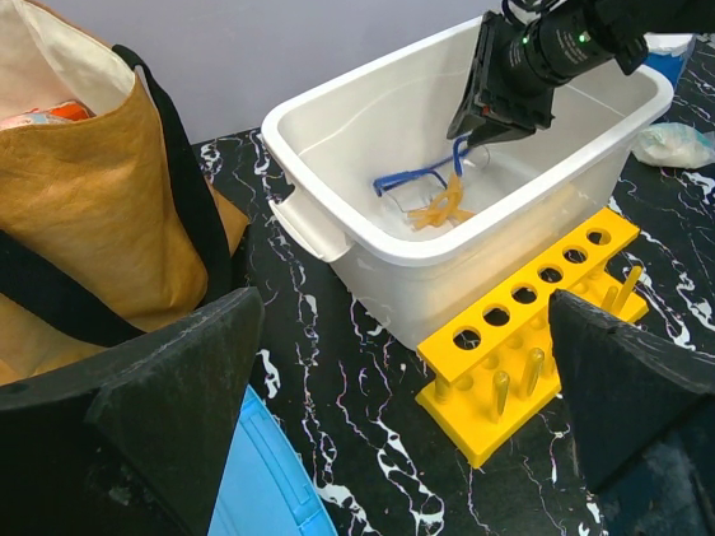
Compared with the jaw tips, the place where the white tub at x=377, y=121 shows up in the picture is higher.
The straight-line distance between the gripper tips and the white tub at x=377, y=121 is 0.395 m.
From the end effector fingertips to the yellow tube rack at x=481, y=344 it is 0.242 m.
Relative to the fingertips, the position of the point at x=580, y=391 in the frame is lower.
